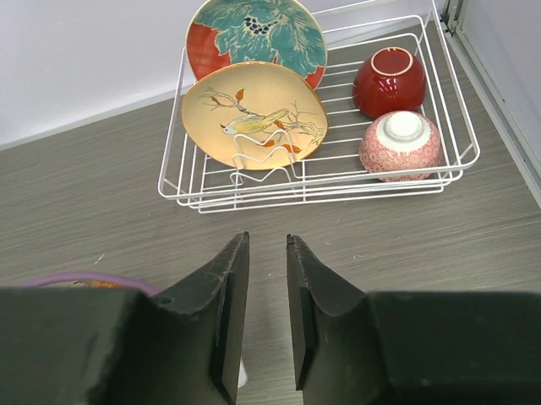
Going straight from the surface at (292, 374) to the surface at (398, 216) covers 10.1 in.
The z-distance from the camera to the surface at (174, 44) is 24.5 in.
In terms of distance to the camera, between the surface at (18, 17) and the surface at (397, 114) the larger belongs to the surface at (18, 17).
